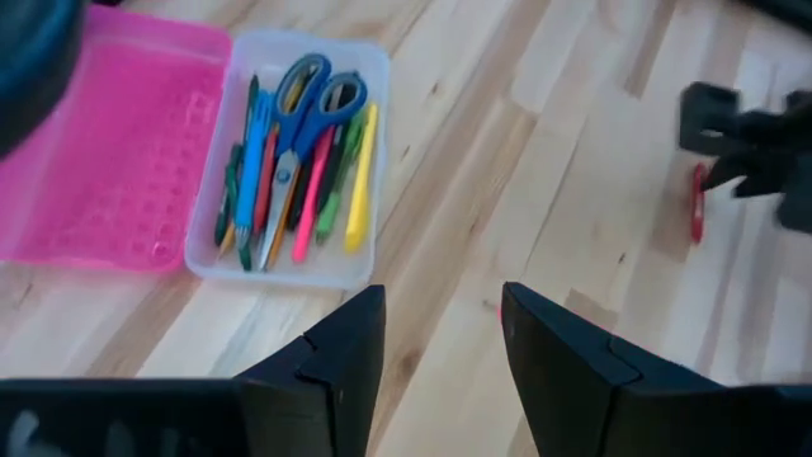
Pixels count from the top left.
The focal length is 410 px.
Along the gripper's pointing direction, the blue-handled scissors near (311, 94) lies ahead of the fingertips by 0.269 metres.
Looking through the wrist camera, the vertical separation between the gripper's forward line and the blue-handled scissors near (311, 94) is 0.047 metres up.
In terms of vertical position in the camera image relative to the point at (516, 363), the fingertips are further up.
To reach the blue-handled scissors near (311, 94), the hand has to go left.
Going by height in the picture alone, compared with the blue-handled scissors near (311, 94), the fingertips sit lower.
